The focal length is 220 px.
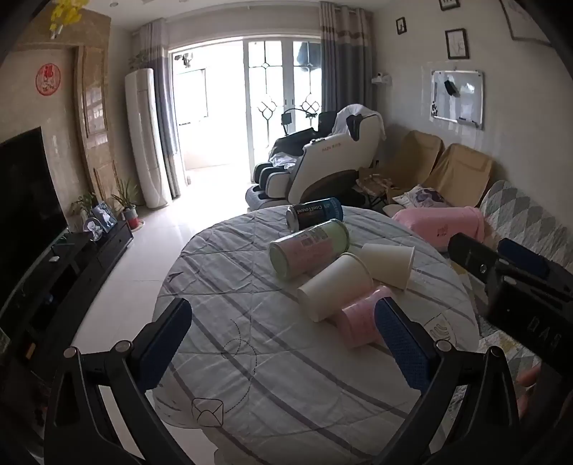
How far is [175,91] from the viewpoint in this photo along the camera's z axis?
2.173 m

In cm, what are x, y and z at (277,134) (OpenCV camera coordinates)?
(-5.0, -132.8, 267.8)

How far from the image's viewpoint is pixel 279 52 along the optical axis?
208.7 cm

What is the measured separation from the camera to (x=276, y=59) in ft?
7.038

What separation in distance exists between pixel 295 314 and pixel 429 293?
22.6 centimetres

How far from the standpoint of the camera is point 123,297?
1175mm

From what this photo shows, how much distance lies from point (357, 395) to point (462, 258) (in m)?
0.186

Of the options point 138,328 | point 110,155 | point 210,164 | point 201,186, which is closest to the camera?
point 138,328

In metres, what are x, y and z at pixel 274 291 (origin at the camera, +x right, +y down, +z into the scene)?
(-0.010, 0.086, 0.333)

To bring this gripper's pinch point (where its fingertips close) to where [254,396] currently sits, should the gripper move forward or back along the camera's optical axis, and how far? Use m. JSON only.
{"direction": "forward", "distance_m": 0.060}

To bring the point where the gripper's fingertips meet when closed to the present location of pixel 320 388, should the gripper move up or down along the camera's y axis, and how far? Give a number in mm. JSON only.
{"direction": "down", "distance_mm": 133}

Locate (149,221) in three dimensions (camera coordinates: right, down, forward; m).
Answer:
(-1.436, -0.154, 2.094)

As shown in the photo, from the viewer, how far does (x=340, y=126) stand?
2.002 m

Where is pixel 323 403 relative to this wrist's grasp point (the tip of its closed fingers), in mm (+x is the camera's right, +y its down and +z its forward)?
(45, 143, 50)

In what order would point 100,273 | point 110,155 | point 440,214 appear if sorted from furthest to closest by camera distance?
1. point 110,155
2. point 100,273
3. point 440,214

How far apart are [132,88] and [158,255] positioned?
1869 millimetres

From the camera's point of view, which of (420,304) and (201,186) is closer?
(420,304)

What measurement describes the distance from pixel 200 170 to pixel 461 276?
3.621m

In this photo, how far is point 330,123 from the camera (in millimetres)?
2142

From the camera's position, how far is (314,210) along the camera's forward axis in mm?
445

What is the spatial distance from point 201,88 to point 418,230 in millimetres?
3341

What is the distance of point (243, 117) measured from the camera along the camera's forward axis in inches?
110.69

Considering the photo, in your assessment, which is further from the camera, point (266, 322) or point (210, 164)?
point (210, 164)

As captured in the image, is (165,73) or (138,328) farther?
(165,73)

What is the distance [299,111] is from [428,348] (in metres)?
2.645

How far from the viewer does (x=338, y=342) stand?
249mm

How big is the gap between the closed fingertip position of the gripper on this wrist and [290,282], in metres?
0.223
